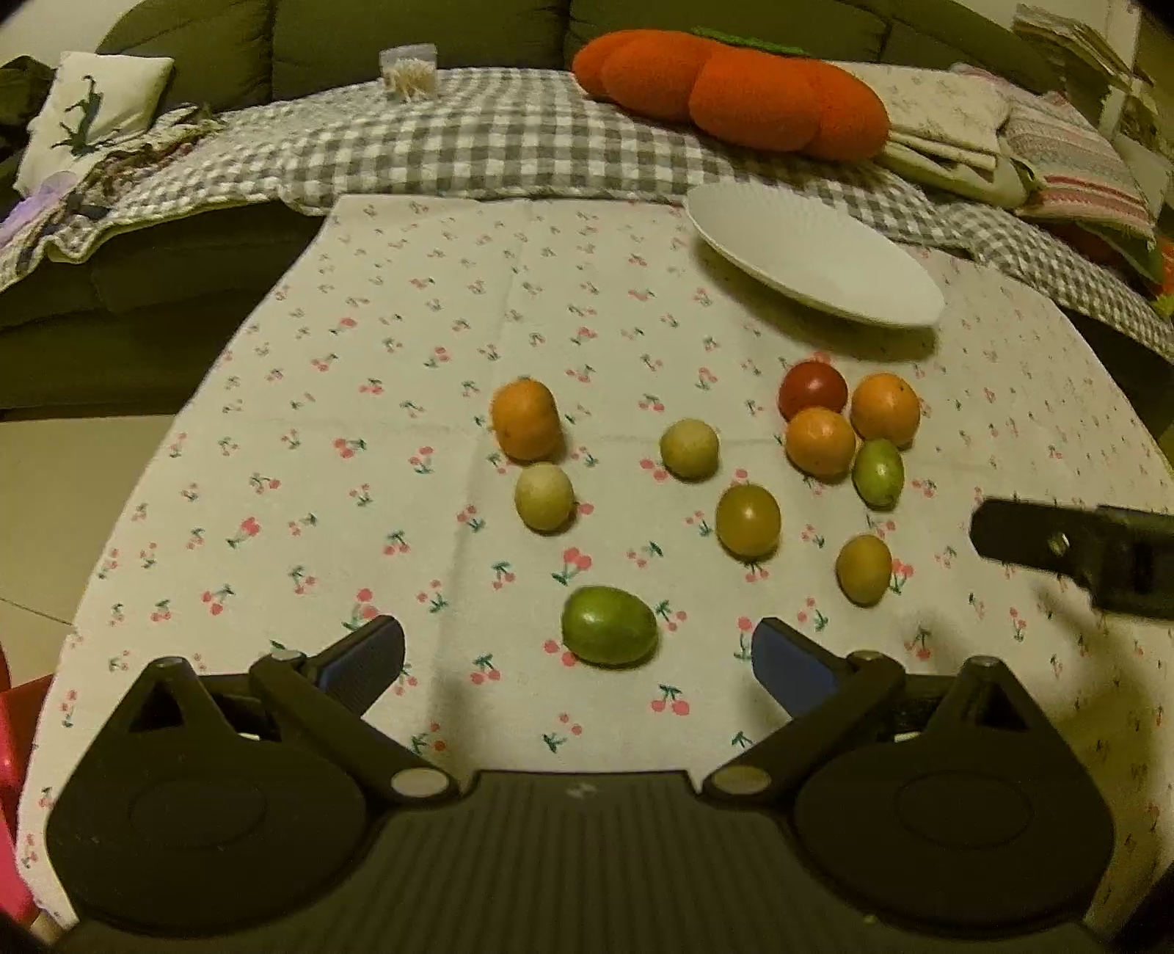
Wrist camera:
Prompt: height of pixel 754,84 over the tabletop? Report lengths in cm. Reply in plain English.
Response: Its height is 13.1 centimetres.

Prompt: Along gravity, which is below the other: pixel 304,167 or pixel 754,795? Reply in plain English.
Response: Pixel 304,167 is lower.

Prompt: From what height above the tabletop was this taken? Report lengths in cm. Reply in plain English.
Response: The camera is at 18.8 centimetres.

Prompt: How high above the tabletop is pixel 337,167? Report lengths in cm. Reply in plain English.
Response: Its height is 4.4 centimetres.

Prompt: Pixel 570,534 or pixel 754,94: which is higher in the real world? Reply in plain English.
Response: Pixel 754,94 is higher.

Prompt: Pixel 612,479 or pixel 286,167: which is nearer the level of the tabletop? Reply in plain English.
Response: Pixel 612,479 is lower.

